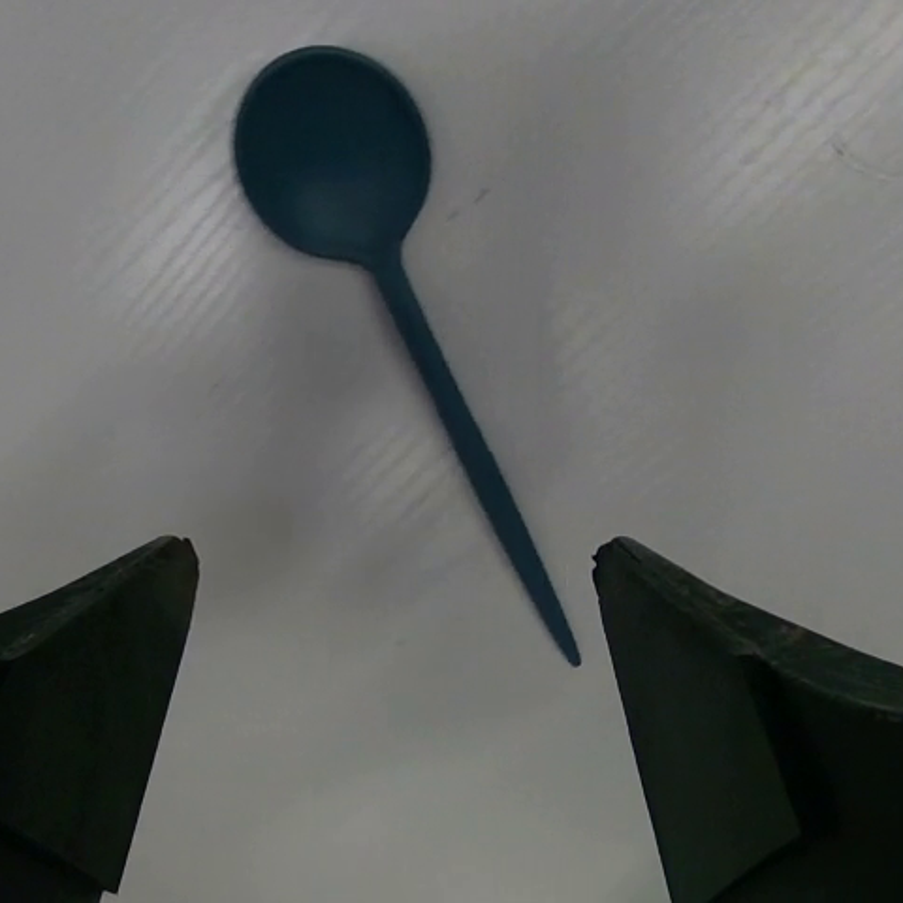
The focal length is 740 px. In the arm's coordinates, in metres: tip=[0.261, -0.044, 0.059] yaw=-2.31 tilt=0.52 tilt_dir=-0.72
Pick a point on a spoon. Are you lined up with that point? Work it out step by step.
Spoon: pixel (332, 145)
Spot straight below the gripper: (403, 452)
Offset right in the image ≈ -0.013 m
Offset up in the image ≈ 0.076 m
Image right, in the arm's axes = (cos(yaw), sin(yaw)) = (cos(-2.31), sin(-2.31)) = (-0.674, -0.739)
Image up, in the arm's axes = (-sin(yaw), cos(yaw)) = (0.739, -0.674)
Move = offset right × image right + offset up × image up = -0.013 × (-0.674, -0.739) + 0.076 × (0.739, -0.674) = (0.065, -0.042) m
Target = tip + move = (0.261, -0.044) + (0.065, -0.042) = (0.326, -0.086) m
Distance to move = √(0.065² + (-0.042)²) = 0.077 m
Lined up (within 0.02 m)? 0.077 ≥ 0.02, so no
